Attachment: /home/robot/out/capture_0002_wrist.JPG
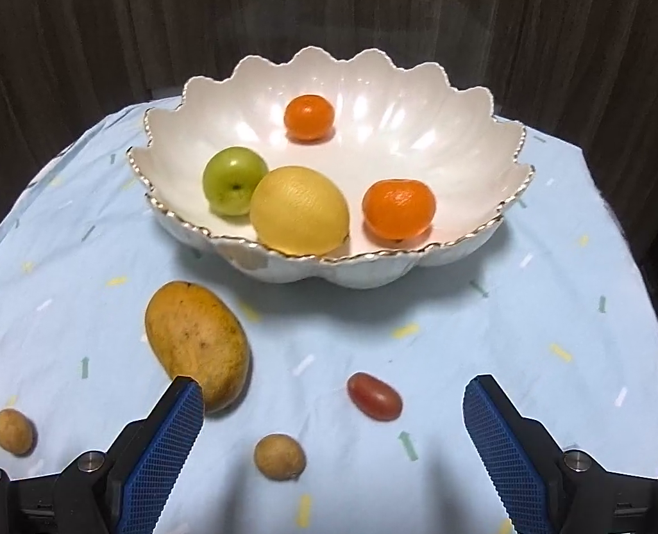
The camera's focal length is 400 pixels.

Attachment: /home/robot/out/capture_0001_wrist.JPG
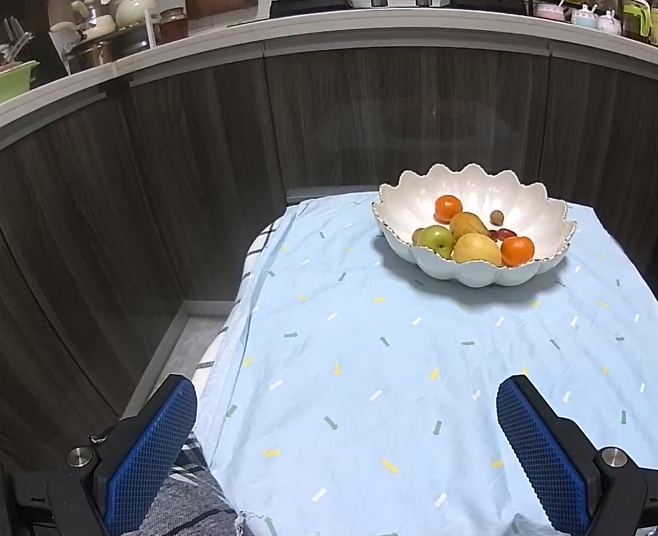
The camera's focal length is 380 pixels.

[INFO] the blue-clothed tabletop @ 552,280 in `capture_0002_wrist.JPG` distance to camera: 24.0 centimeters
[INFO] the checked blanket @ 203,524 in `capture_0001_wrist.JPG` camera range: 20.2 centimeters
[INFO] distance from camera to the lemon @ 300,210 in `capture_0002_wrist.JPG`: 21.7 centimeters
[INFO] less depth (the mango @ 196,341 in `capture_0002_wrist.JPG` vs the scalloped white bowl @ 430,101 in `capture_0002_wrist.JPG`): The mango
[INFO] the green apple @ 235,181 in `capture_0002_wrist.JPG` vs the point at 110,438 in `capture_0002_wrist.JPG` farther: The green apple @ 235,181 in `capture_0002_wrist.JPG`
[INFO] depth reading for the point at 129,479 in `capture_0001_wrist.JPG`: 6.7 centimeters
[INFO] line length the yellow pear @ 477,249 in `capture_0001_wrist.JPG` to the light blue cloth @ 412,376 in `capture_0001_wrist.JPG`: 17.5 centimeters
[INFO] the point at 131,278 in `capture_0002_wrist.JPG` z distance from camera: 24.4 centimeters
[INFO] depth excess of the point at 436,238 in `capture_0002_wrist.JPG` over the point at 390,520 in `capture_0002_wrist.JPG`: 9.9 centimeters
